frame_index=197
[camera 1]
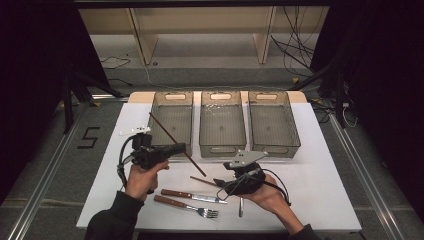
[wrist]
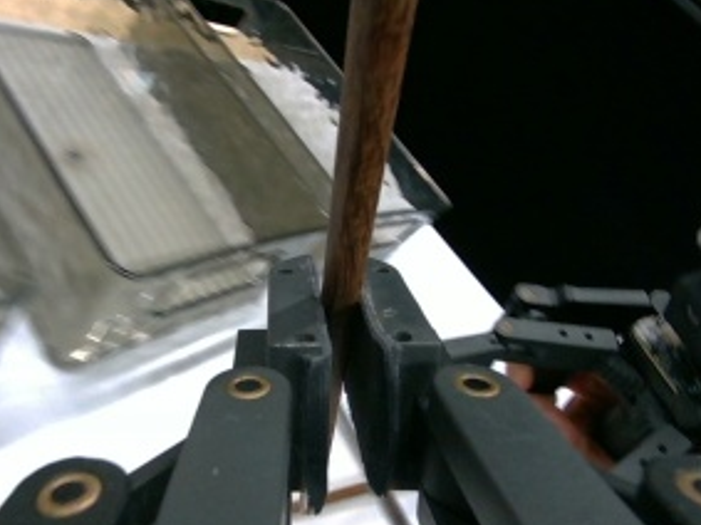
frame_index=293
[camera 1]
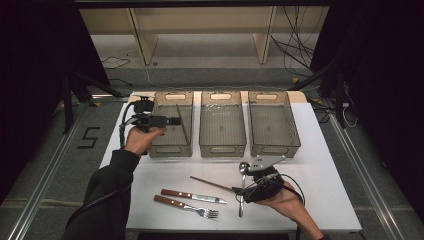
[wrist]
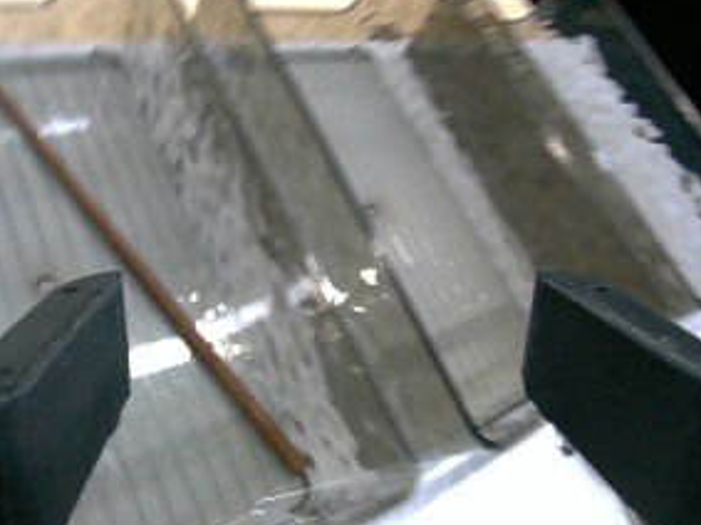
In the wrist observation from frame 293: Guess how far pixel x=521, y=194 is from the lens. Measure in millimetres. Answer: 345
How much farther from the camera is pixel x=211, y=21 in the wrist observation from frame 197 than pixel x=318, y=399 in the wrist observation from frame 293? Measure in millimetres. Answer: 278
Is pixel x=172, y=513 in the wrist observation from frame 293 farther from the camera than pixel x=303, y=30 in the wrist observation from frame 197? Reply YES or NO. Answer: NO
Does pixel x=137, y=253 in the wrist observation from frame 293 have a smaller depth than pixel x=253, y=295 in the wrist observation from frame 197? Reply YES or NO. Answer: YES
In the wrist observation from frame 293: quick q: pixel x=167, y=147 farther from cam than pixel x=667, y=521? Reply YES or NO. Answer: YES
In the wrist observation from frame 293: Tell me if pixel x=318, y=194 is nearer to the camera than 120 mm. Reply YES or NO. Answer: NO
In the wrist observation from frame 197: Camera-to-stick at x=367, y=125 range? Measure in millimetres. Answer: 70
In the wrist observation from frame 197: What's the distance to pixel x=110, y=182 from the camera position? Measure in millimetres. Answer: 320
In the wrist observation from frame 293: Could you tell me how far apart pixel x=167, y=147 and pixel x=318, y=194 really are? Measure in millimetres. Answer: 89
